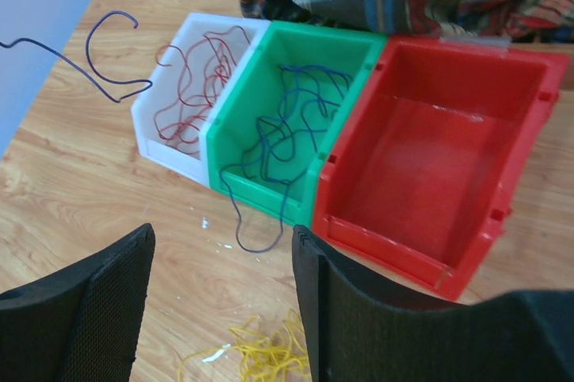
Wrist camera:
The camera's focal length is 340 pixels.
[request] If someone blew on the red plastic bin seen at 422,169 from the side facing away from the middle of the photo, which way would it drift in the image, right or left?
[reply] left
[request] If you swept your gaze across the photo from one side edge to the other, which edge, left or right, should you start from to reach the white bin seen at 185,161 as late as possible?
[reply] right
